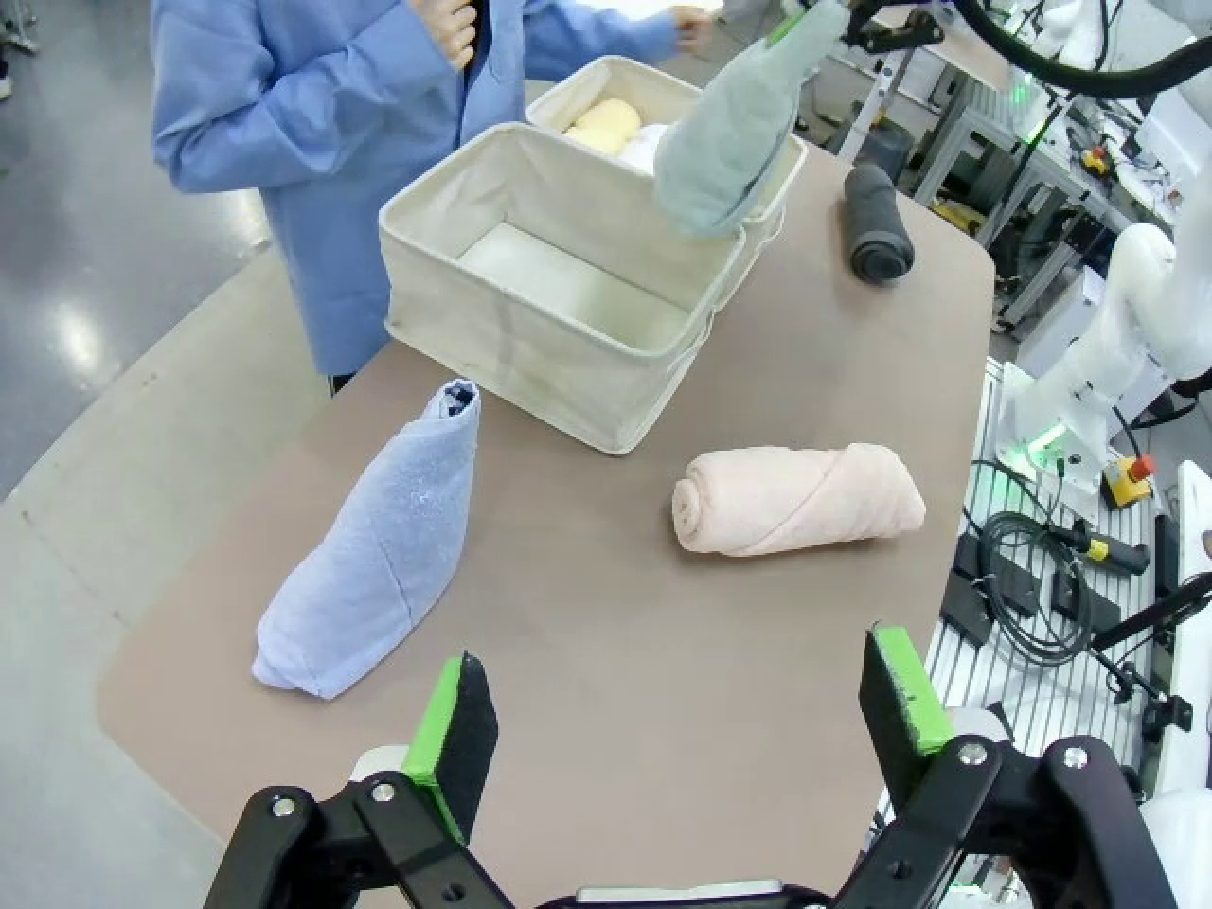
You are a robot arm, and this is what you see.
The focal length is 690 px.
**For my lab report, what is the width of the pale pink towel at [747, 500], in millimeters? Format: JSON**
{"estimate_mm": 83}

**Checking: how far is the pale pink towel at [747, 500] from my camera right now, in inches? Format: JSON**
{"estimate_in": 21.3}

